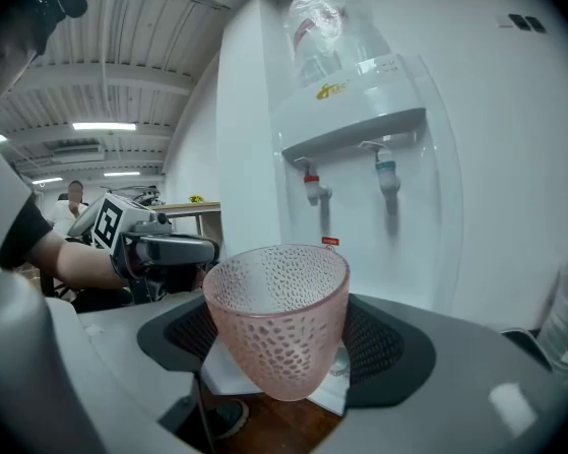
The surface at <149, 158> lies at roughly 152.9 inches from the camera.
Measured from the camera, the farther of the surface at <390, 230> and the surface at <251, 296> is the surface at <390, 230>.
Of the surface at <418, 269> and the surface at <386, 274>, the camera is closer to the surface at <418, 269>.
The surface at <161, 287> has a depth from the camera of 7.1 inches.
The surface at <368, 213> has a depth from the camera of 9.0 inches.
